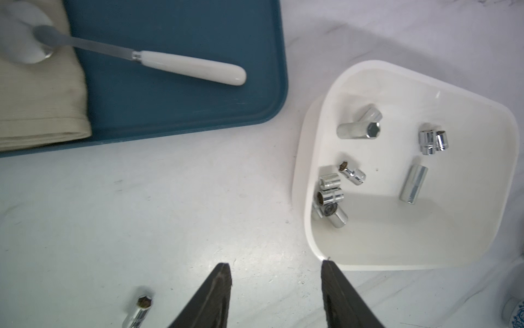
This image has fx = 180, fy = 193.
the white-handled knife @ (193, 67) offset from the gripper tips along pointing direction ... 10.7 cm
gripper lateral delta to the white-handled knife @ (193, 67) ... Left by 6.2 cm
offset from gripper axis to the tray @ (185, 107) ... Left by 7.6 cm / up by 5.5 cm
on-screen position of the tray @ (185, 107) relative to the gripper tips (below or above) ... Above
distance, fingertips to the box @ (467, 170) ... 28.8 cm
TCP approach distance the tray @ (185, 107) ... 10.8 cm
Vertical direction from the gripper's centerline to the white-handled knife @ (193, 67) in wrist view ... Up
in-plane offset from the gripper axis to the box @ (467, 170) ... Right by 25.0 cm / down by 2.3 cm
